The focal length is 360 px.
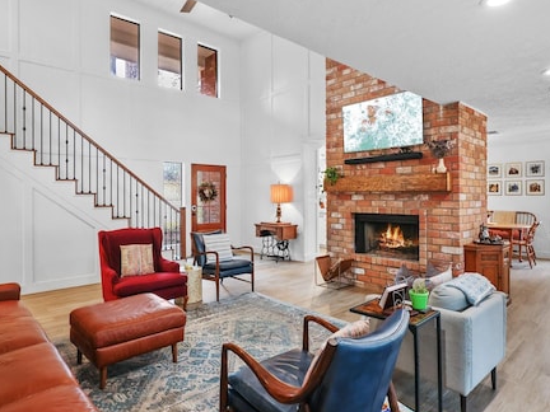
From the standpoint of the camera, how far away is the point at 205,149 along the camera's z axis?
27.2 feet

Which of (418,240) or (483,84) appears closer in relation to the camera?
(483,84)

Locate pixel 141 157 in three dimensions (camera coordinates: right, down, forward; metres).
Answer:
(-2.66, -0.98, 7.30)

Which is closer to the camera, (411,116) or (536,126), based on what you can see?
(411,116)

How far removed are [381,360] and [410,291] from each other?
0.91m

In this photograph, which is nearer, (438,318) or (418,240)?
(438,318)

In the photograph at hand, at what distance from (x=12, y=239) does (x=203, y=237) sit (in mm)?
2645

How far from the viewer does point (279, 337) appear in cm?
347

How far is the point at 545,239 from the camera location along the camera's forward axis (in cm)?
751

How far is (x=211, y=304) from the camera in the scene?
447 centimetres

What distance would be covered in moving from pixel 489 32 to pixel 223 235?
155 inches

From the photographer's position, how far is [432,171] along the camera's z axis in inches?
179

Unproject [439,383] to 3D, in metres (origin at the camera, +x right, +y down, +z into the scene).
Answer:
(0.95, 1.02, 2.06)

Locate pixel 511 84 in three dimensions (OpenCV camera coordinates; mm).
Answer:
(2524, -1296, 3833)

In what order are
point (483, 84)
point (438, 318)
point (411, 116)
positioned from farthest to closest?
1. point (411, 116)
2. point (483, 84)
3. point (438, 318)

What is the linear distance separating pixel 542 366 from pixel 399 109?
328 centimetres

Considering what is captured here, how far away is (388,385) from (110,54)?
7.45 m

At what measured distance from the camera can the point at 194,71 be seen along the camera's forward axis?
810 cm

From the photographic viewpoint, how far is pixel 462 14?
236cm

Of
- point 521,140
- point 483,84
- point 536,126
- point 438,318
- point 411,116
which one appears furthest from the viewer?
point 521,140

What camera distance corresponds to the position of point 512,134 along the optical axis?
6.85 metres

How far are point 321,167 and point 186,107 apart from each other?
10.7 feet

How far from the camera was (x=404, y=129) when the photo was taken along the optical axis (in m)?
4.81
